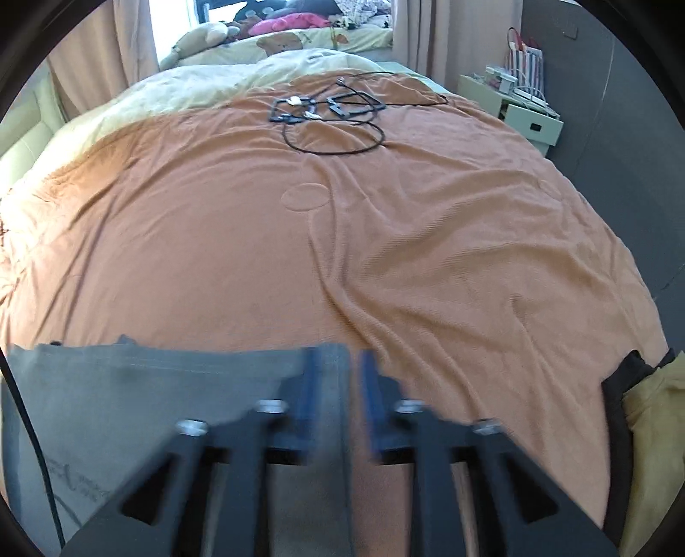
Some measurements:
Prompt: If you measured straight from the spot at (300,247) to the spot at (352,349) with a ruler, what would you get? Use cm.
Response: 10.8 centimetres

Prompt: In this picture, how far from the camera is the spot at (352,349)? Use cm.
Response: 18.3 centimetres

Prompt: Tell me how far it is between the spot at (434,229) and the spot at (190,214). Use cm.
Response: 26.6 centimetres

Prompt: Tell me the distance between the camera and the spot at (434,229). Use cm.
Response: 24.4 centimetres

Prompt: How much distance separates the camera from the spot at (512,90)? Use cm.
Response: 78.5 centimetres

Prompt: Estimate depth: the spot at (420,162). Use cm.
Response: 31.6 centimetres

